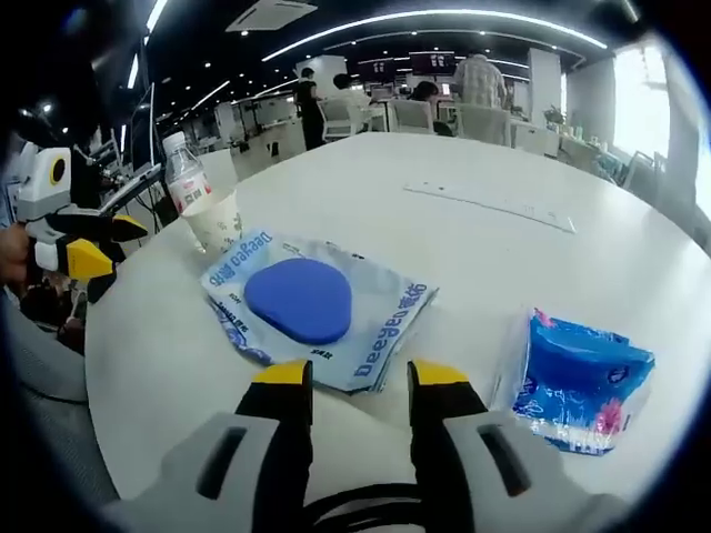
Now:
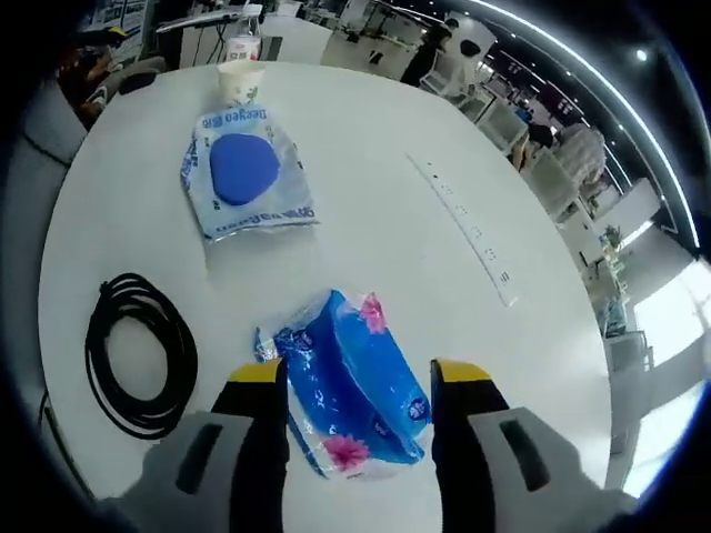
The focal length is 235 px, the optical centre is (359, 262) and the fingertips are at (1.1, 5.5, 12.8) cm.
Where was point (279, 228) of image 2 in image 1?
[417, 320]
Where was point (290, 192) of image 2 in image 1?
[378, 285]
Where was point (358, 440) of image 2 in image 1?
[609, 401]
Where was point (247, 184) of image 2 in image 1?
[330, 310]
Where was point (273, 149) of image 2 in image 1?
[313, 259]
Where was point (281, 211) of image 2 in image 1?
[396, 307]
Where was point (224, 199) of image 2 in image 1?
[320, 342]
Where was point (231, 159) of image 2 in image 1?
[282, 297]
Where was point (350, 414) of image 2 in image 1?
[587, 391]
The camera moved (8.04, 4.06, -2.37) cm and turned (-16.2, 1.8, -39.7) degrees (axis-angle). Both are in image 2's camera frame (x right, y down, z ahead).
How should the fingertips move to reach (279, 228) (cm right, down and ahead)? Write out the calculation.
In image 1: (417, 320)
Lens distortion: small
With the camera's turn undone = (417, 320) rotated by (16.2, -1.8, 39.7) degrees = (381, 277)
Shift in x = 381 - 279 = 102 px
Pixels from centre = 381 - 359 = 22 px
Depth = (focal length · move right - pixels from centre · move ahead) / shift = (235 · 8.04 - 22 · (-2.37)) / 102 = (1889.4 - (-52.14)) / 102 = 1941.54 / 102 = 19.0 cm
Right of the camera ≈ -6.8 cm
Down from the camera ≈ -2.9 cm
Offset = (right, down, depth) - fingertips = (-6.8, -2.9, 19.0) - (1.1, 5.5, 12.8) = (-7.9, -8.4, 6.2) cm
If I closed now, would that point be between the fingertips? no
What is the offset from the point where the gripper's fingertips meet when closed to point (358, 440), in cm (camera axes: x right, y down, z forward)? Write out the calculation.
In image 1: (609, 401)
Lens distortion: too large to triangulate
Estimated depth ≈ 13.4 cm
Right of the camera ≈ -0.1 cm
Down from the camera ≈ 12.9 cm
Offset = (right, down, depth) - fingertips = (-0.1, 12.9, 13.4) - (1.1, 5.5, 12.8) = (-1.2, 7.4, 0.6) cm
If I closed now, would that point be between the fingertips? no
